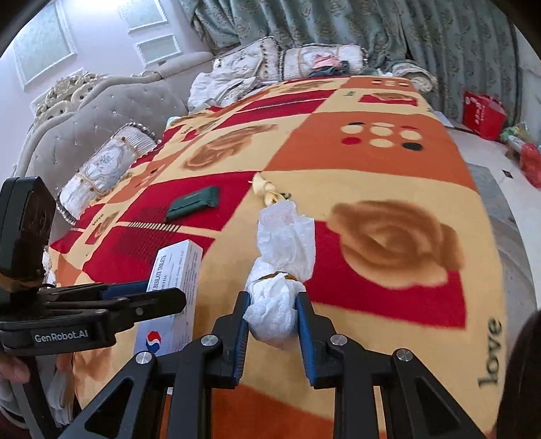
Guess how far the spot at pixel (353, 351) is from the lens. 6.5 cm.
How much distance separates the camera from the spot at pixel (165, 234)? 29.2 cm.
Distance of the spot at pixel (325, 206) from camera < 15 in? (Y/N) Y.
